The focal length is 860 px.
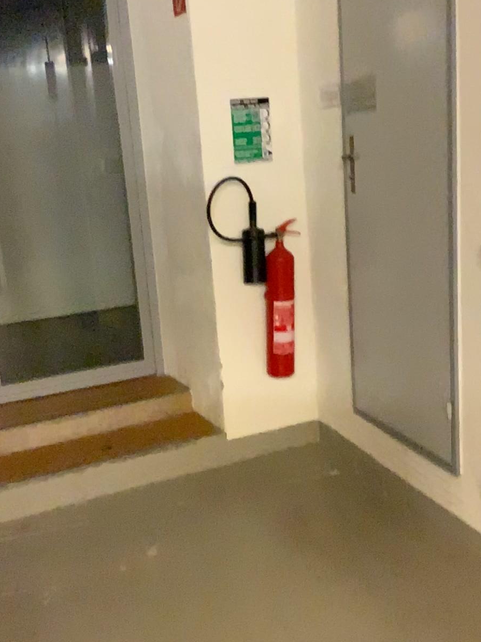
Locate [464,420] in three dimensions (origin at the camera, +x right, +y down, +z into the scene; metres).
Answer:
(0.78, 0.35, 3.00)

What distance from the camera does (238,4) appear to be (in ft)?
12.6

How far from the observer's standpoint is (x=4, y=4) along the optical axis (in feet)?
13.6

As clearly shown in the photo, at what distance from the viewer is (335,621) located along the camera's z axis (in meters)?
2.80

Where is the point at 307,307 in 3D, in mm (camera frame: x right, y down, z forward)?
(323, -67, 4210)

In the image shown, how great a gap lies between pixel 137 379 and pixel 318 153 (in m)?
1.60

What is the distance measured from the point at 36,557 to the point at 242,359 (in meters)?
1.33

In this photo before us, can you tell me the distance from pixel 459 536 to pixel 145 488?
4.78 feet

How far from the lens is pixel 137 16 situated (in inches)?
171

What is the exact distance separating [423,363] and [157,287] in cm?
177

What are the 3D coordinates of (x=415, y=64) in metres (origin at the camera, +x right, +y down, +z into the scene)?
(0.60, -0.88, 3.00)

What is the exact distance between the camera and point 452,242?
2915 mm

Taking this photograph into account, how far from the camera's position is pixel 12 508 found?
3668 millimetres

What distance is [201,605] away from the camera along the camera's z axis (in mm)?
2948

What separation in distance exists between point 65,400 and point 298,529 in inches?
61.7

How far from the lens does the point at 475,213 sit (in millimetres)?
2791

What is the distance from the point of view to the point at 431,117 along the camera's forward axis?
9.70 ft

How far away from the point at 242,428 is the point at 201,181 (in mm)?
1199
